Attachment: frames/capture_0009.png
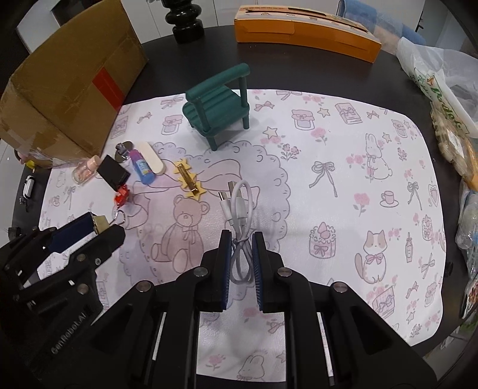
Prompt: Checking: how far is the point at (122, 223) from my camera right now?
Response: It's roughly 7.8 inches from the lens.

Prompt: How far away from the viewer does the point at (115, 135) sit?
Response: Its depth is about 9.8 inches.

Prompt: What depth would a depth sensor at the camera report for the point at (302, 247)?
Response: Around 6.8 inches.

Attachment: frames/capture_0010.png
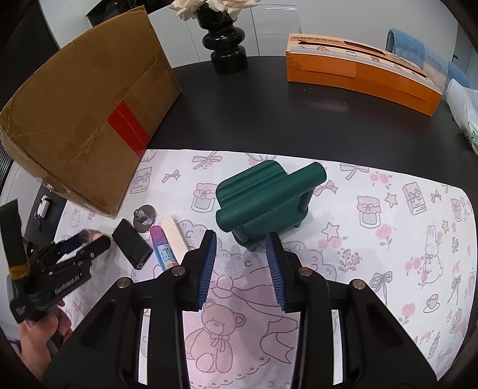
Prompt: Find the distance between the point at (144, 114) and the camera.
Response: 9.8 inches, roughly.

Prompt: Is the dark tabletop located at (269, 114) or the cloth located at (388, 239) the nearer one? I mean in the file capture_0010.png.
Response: Should be the cloth.

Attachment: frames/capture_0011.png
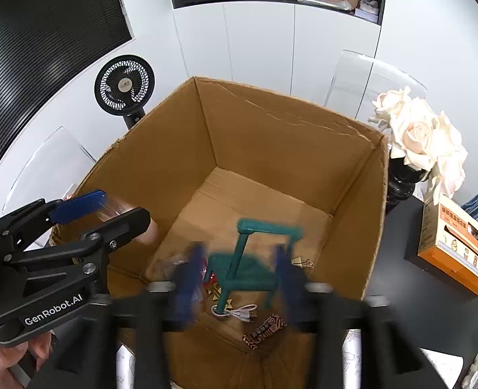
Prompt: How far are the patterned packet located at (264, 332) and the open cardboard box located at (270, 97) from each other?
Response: Straight line: 12.6 inches.

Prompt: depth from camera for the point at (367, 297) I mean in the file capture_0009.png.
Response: Its depth is about 5.6 inches.

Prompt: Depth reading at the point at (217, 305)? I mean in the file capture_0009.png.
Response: Close to 2.5 inches.

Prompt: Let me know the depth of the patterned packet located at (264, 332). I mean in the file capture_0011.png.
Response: 10.0 inches, roughly.

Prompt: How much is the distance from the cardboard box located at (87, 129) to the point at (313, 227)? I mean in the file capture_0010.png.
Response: I get 10.9 inches.

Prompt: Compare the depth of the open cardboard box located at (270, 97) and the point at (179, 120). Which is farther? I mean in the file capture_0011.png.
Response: The point at (179, 120) is deeper.

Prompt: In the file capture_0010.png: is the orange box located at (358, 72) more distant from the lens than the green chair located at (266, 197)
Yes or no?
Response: Yes.

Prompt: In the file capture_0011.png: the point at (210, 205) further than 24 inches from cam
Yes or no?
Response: No.

